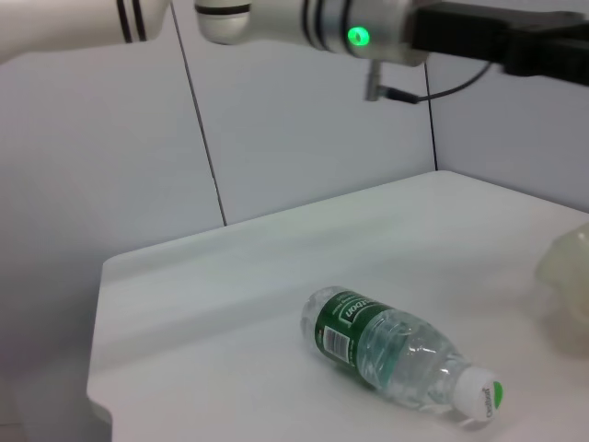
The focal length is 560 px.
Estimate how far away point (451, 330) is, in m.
0.500
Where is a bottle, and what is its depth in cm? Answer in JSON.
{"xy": [411, 364], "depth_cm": 38.9}
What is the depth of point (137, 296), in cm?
70.2
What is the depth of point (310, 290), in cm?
63.0
